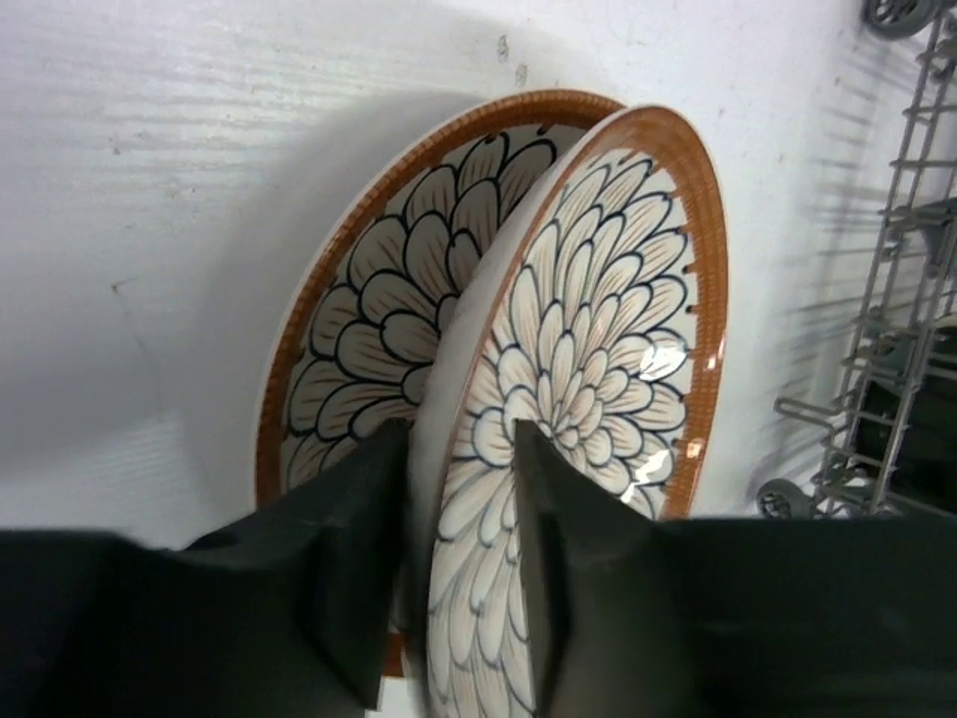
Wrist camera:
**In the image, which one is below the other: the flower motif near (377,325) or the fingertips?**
The fingertips

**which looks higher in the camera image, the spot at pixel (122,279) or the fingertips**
The spot at pixel (122,279)

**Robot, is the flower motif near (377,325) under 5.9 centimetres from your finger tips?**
Yep

